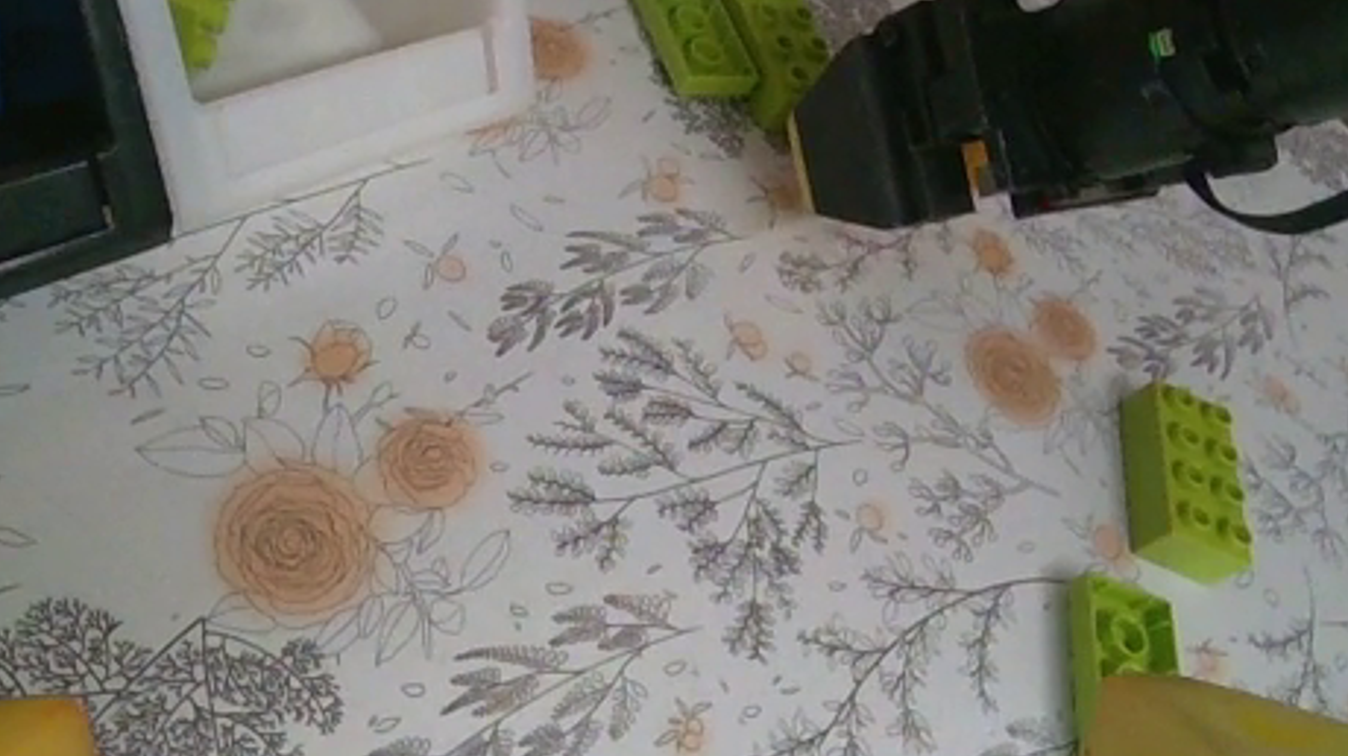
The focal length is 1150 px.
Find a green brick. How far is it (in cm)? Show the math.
Location: (1191, 531)
Endpoints: (1176, 388), (1194, 578)
Apparent size = √((1194 - 1176)² + (578 - 388)²) = 191 px
Physical size ≈ 6.5 cm
Depth = focal length · physical size / apparent size = 1150 · 6.5 / 191 = 39.1 cm
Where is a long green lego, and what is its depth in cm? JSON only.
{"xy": [769, 10], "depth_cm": 43.6}
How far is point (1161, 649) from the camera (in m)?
0.346
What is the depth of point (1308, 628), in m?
0.391
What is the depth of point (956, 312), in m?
0.414
